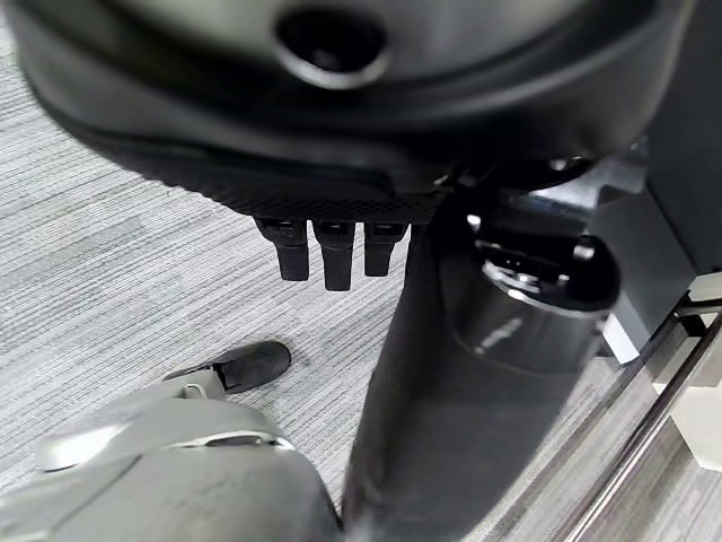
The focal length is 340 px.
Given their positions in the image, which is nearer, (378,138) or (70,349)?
(378,138)

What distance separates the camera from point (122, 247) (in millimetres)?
533

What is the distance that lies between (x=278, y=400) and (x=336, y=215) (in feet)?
1.859

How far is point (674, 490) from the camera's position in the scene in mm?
868

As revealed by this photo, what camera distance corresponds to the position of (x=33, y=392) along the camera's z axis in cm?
47.9

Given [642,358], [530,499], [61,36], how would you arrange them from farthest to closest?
[642,358], [530,499], [61,36]

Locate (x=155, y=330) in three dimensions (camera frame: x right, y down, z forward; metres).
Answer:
(-0.347, 0.072, 0.536)

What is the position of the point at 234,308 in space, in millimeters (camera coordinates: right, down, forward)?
(-241, 41, 577)

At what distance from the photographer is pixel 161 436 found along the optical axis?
14.0cm

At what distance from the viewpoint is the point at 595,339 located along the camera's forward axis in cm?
6.2

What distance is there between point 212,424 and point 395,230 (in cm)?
12.1

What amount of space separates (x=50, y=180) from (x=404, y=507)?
690mm

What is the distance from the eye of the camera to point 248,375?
527 mm

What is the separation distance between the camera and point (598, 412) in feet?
2.630

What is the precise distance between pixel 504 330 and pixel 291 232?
0.271 ft

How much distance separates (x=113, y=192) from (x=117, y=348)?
0.242m

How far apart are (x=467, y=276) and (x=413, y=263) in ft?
0.052

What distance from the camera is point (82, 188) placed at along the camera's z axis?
1.719 ft

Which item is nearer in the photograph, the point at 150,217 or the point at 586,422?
the point at 150,217

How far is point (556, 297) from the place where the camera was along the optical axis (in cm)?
6.0

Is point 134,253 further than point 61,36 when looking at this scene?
Yes

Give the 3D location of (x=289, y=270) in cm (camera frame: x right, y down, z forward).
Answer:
(-4.1, -0.6, 16.0)

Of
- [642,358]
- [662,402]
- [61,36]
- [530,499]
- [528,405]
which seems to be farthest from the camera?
[642,358]
